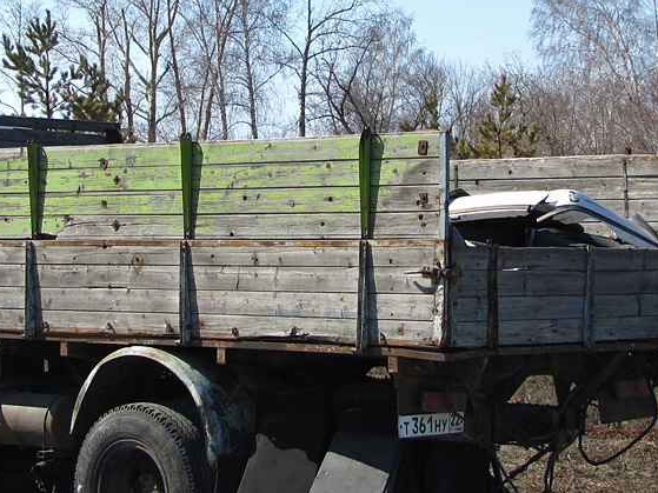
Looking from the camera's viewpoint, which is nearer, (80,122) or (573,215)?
(573,215)

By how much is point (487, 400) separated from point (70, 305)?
2319 mm

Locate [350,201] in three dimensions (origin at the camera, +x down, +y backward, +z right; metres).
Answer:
(-0.21, -5.53, 0.10)

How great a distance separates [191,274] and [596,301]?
203 centimetres

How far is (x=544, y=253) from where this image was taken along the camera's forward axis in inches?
226

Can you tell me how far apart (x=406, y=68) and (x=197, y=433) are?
35.1m

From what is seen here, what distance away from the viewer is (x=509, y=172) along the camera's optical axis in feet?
24.1

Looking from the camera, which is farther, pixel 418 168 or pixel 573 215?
pixel 573 215

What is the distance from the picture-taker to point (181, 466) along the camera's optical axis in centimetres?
607

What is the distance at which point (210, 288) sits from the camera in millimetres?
5945

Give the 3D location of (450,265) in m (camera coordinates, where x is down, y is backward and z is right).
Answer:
(0.08, -5.21, 0.52)

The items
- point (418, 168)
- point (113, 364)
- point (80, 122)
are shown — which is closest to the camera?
point (418, 168)

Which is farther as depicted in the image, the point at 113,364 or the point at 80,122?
the point at 80,122

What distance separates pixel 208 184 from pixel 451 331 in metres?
1.57

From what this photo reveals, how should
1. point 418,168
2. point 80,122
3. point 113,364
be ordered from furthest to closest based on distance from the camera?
point 80,122, point 113,364, point 418,168

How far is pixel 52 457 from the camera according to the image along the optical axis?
7267 mm

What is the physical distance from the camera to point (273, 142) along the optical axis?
585 cm

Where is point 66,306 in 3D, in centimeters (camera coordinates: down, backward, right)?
(33, -649, -146)

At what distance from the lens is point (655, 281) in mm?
6395

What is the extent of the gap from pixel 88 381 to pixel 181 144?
1.46 meters

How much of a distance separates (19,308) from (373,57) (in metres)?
32.3

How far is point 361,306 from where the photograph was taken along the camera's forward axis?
17.7ft

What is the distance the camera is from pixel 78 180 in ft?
21.3
